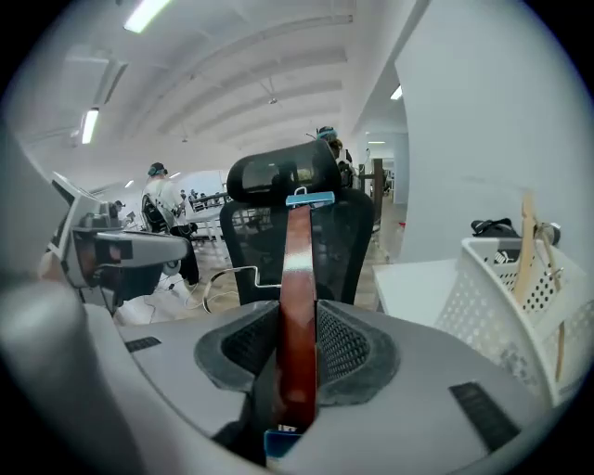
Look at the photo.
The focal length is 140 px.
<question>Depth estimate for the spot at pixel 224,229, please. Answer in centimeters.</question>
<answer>50.1 cm</answer>
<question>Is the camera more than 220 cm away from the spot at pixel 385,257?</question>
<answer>no</answer>
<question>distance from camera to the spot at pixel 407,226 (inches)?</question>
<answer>44.7 in</answer>
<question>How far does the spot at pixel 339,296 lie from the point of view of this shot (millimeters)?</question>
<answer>444 mm</answer>
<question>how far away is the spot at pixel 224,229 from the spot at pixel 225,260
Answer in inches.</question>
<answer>77.2 in</answer>
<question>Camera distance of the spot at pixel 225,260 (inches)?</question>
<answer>85.2 in</answer>
